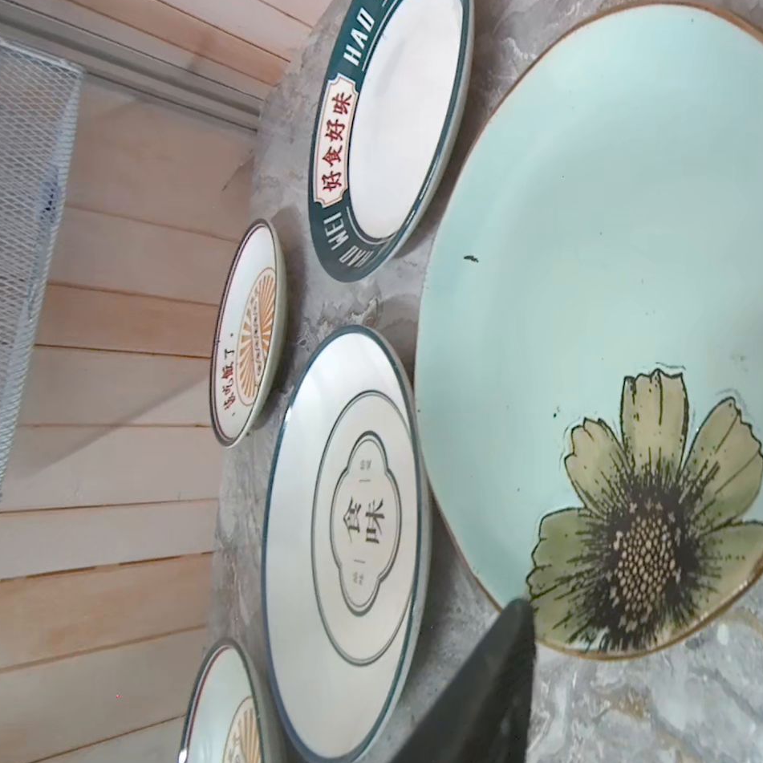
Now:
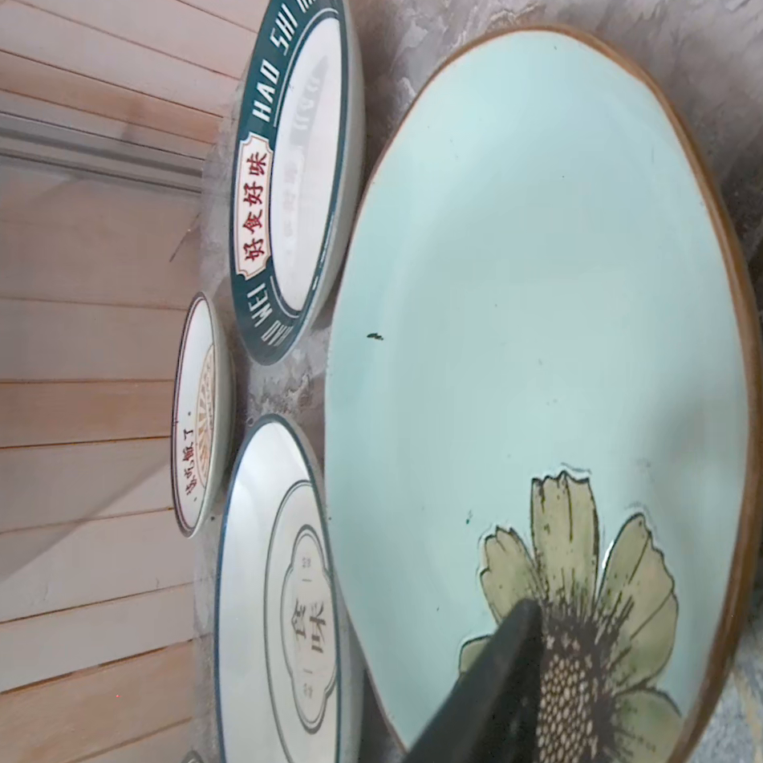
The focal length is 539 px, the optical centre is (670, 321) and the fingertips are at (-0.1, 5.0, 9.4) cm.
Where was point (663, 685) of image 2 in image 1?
[750, 517]
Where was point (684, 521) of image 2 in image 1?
out of view
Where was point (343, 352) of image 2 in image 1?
[443, 269]
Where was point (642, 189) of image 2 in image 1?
[757, 141]
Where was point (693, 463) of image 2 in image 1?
out of view
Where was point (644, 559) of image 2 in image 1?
[732, 431]
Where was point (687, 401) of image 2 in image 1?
out of view
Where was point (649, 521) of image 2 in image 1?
[739, 402]
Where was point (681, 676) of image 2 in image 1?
out of view
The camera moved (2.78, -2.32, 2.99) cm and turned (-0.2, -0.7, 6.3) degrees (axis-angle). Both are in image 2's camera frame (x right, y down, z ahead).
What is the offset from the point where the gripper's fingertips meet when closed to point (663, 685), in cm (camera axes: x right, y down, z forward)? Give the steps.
In image 1: (750, 517)
Lens distortion: small
Corrected for the turn = (750, 517) rotated by (0.2, 0.7, -6.3) degrees = (778, 505)
Parallax in y = 505 - 685 = -180 px
Pixels from centre = 505 - 321 = 184 px
Depth = (focal length * move down - pixels from centre * move ahead) / parallax = (539 * (-2.32) - 184 * 2.99) / (-180) = (-1250.48 - 550.16) / (-180) = -1800.64 / (-180) = 10.0 cm
Right of the camera: about -0.1 cm
Down from the camera: about 6.3 cm
From the fingertips = (right, down, depth) - fingertips = (-0.1, 6.3, 10.0) - (-0.1, 5.0, 9.4) = (0.0, 1.3, 0.6) cm
Between the fingers? maybe
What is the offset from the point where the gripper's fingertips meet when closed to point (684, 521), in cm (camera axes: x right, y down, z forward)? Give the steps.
In image 1: out of view, so can't triangulate
Estimated depth: about 11.0 cm
Right of the camera: about 0.3 cm
Down from the camera: about 3.8 cm
From the fingertips = (right, down, depth) - fingertips = (0.3, 3.8, 11.0) - (-0.1, 5.0, 9.4) = (0.4, -1.2, 1.6) cm
Between the fingers? no
